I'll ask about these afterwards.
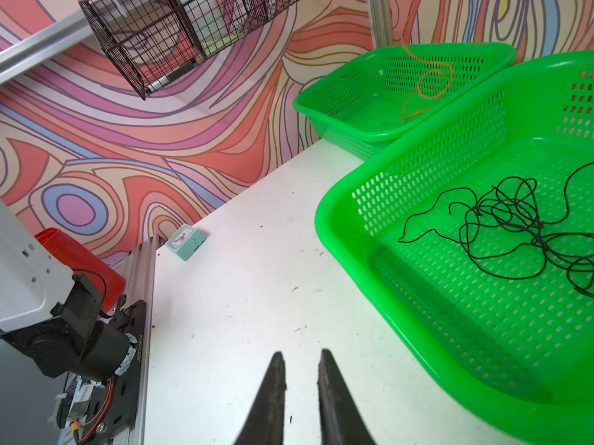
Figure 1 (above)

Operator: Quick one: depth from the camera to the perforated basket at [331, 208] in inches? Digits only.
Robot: 11.4
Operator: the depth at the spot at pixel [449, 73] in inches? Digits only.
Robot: 18.3
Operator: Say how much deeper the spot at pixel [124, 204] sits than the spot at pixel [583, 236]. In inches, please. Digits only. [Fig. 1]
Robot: 13.0
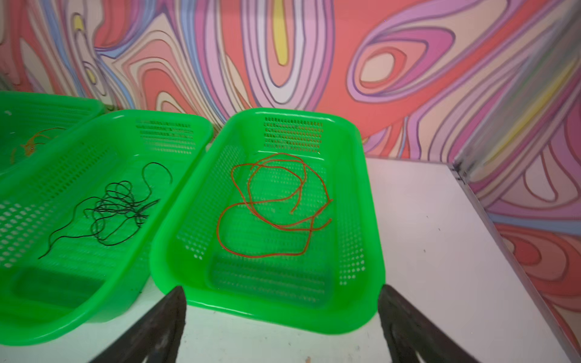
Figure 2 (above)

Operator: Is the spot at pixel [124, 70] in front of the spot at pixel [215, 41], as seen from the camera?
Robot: No.
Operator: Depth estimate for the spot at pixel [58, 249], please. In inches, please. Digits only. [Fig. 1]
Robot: 16.6
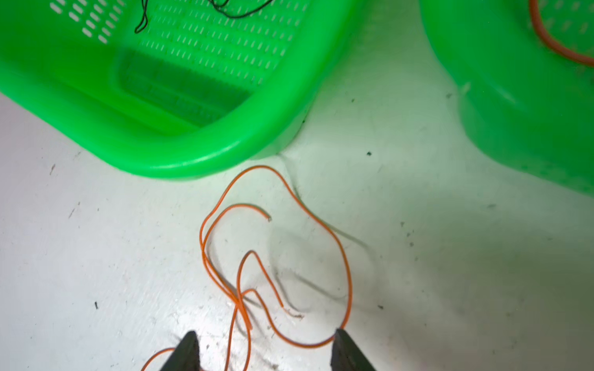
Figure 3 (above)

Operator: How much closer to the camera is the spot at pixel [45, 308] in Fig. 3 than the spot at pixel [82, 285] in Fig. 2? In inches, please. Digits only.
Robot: 3.8
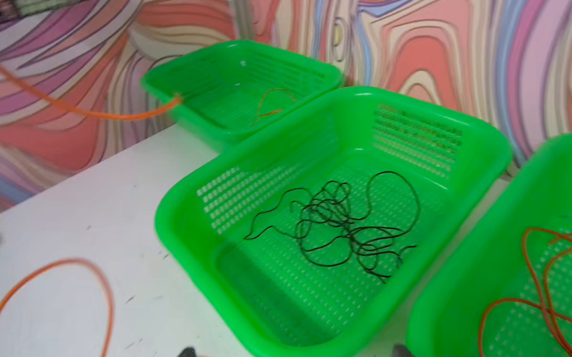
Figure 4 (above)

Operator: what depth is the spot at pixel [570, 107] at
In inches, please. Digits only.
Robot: 16.0
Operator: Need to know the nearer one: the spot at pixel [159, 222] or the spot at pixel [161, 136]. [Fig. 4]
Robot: spot at pixel [159, 222]
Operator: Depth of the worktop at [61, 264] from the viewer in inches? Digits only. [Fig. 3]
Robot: 8.1
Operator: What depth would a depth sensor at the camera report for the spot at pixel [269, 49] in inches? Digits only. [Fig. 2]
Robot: 16.4
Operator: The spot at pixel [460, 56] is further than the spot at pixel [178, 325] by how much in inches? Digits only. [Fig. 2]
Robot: 11.2
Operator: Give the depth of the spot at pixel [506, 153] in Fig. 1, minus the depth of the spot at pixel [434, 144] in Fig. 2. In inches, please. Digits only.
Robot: -5.4
